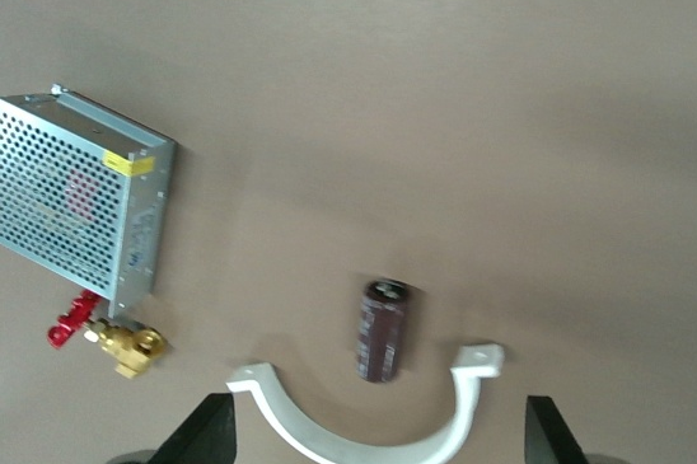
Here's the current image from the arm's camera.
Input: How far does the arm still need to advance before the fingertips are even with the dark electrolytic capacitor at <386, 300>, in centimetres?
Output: 14 cm
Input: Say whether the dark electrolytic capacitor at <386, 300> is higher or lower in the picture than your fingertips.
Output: higher
